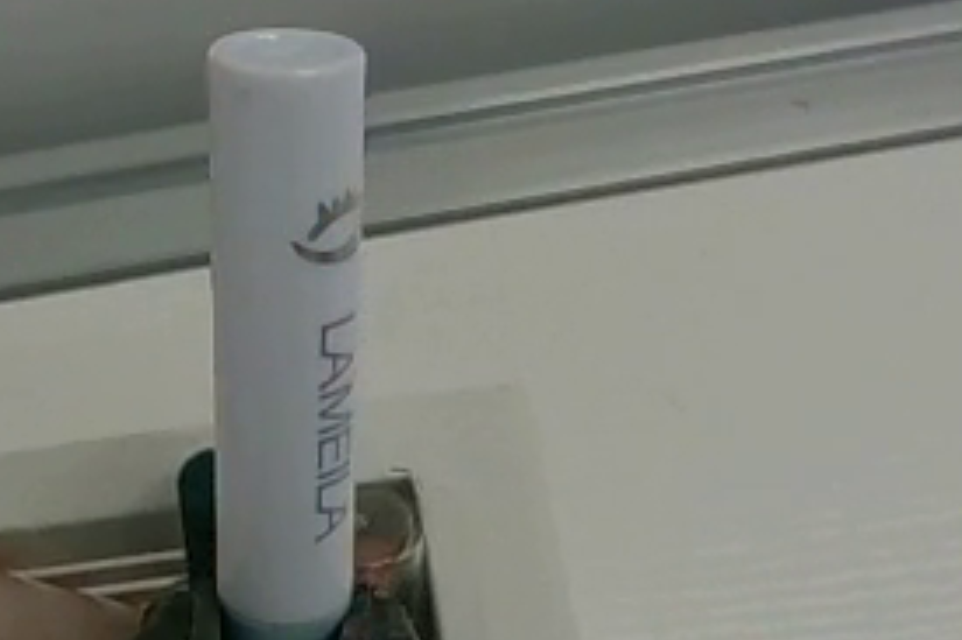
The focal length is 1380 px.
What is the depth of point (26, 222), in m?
0.35
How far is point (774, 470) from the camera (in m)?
0.31
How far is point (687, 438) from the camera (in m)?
0.31
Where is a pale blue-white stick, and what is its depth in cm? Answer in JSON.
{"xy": [285, 85], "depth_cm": 10.7}
